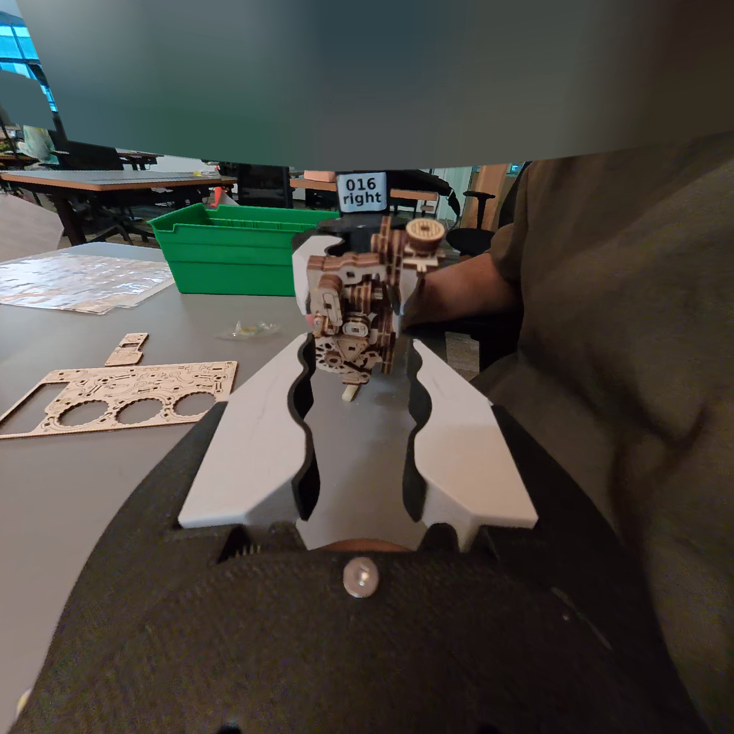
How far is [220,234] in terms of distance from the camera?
1.385ft

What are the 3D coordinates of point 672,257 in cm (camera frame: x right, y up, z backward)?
(13.8, 5.0, -14.0)

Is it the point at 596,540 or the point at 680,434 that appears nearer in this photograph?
the point at 596,540

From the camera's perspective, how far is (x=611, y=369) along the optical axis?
0.170 m

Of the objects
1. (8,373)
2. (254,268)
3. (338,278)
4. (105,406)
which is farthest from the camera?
(254,268)

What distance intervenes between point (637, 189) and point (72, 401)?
1.379 feet

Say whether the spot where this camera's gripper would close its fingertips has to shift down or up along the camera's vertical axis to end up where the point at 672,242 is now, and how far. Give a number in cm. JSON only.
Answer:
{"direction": "up", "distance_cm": 4.2}

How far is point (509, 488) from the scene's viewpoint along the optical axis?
6.9cm

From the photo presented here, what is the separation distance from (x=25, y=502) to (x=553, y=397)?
1.167 feet

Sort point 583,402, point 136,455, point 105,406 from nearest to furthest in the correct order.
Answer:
point 583,402 → point 136,455 → point 105,406

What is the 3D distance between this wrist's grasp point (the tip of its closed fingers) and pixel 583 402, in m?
0.153

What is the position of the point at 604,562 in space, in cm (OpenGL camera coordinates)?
(4.3, -3.6, -5.6)

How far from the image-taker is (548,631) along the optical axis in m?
0.045

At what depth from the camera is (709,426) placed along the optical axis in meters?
0.120

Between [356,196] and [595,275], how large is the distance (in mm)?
184

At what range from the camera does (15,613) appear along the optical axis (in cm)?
14.5

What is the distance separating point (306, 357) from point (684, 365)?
0.529 ft

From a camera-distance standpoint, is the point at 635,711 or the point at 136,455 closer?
the point at 635,711

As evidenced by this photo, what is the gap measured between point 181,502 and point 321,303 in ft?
0.290

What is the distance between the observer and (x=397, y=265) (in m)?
0.119

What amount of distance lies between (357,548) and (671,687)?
15.4 cm

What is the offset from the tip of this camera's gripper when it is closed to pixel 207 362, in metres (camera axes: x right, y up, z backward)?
(-0.168, -0.010, -0.171)

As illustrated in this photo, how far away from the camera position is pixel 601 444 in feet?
0.585

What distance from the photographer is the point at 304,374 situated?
0.104m

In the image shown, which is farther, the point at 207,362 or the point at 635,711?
the point at 207,362

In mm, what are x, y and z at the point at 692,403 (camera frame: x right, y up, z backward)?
(137, -15, -129)

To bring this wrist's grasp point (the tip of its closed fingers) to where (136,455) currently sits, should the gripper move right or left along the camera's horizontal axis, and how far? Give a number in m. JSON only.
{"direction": "left", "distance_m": 0.168}
